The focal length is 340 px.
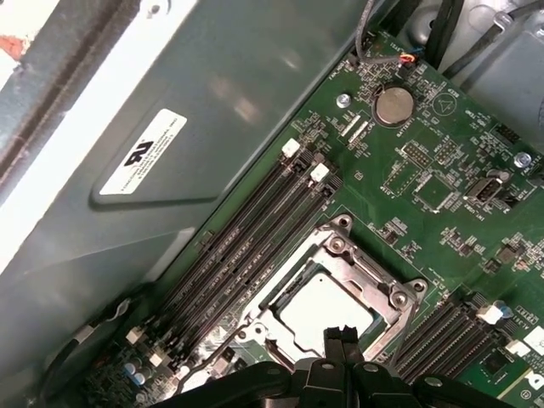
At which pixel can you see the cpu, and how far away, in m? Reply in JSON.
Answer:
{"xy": [326, 308], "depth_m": 0.190}

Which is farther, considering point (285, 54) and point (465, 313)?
point (465, 313)

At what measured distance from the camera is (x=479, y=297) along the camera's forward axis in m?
0.166

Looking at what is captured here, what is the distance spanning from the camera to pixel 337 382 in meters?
0.099

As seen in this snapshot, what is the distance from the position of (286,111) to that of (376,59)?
0.174ft

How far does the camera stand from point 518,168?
0.579 feet

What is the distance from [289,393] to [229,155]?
0.105 meters

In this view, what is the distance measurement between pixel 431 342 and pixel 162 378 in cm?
16.7

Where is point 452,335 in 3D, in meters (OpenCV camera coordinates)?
(0.100, 0.068, 0.183)

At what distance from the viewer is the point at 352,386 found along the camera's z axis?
0.108m

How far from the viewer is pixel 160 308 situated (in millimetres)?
212

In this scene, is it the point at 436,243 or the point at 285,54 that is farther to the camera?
the point at 436,243

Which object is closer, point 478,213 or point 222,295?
point 478,213

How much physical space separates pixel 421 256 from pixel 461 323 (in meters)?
0.041

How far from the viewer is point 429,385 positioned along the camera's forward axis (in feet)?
0.320

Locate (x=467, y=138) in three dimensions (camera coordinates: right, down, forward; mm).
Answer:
(106, -39, 180)

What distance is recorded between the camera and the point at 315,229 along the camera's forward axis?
0.192m

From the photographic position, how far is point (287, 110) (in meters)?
0.186
